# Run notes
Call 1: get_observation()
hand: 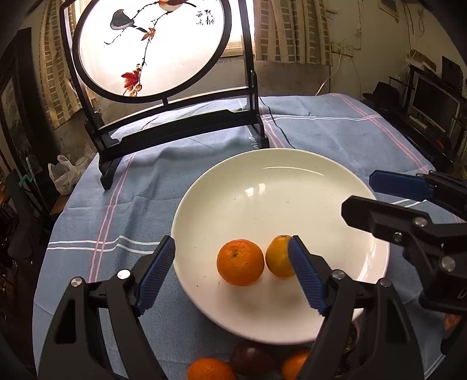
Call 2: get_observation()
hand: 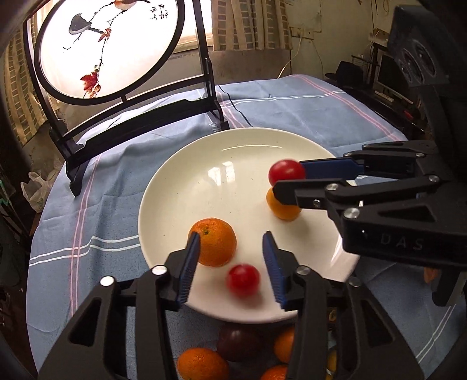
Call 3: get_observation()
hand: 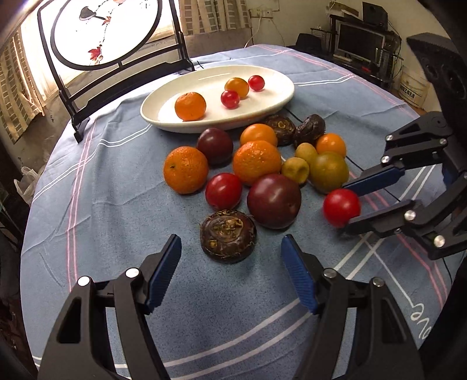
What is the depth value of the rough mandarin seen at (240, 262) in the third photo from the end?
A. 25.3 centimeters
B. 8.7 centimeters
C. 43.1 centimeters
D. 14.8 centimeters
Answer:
D
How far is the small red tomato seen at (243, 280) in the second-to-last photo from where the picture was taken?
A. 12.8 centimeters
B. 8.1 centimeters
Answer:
A
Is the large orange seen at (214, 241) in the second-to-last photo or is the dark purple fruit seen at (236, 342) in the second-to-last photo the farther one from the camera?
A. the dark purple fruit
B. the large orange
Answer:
B
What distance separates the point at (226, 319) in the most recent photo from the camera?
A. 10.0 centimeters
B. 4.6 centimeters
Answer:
A
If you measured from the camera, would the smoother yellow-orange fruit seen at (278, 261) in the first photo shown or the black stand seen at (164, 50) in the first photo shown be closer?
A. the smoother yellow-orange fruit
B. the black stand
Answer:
A
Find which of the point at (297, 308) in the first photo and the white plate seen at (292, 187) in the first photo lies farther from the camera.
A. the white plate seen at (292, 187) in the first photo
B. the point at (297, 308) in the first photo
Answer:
A
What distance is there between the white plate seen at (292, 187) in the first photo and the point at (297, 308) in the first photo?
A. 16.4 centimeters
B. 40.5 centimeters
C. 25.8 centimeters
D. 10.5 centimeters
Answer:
A
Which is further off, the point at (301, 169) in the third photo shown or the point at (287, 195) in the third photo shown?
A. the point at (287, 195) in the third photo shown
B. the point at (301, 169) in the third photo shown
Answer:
B
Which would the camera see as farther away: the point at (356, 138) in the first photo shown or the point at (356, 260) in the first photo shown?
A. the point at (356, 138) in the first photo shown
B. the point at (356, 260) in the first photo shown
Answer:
A
